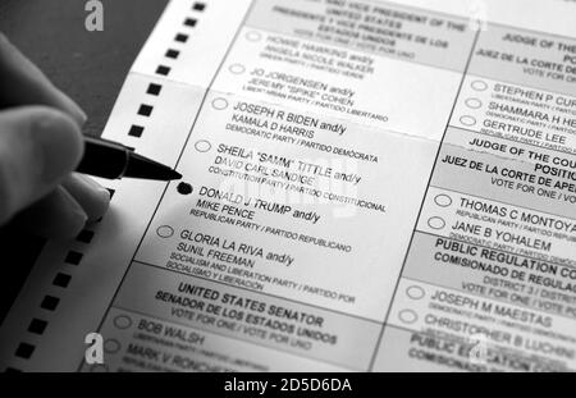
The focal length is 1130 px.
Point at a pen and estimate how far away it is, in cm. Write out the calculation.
Location: (120, 161)
Edges: (85, 154), (181, 175)
Size in pixels = √((181 − 85)² + (175 − 154)²) = 98 px
True size ≈ 2.9 cm
Depth = focal length × true size / size in pixels = 1130 × 2.9 / 98 = 33.4 cm
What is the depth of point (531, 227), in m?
0.340
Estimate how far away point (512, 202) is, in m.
0.344
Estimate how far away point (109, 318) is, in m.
0.329
